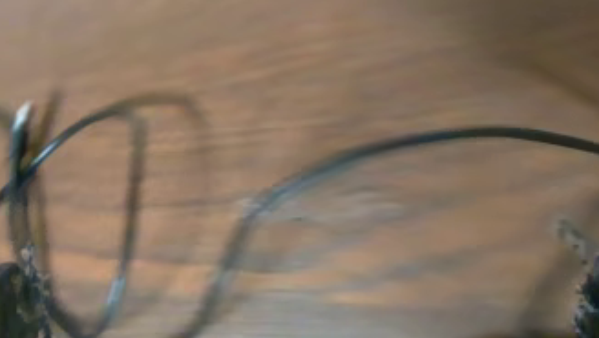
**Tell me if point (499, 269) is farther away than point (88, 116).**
no

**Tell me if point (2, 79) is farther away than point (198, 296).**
yes

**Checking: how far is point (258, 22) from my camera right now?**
32.3 centimeters

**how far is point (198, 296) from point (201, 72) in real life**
12.0 centimeters

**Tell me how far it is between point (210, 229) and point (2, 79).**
18.1 centimeters

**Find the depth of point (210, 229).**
31.1 centimeters

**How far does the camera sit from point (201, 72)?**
32.9 centimeters

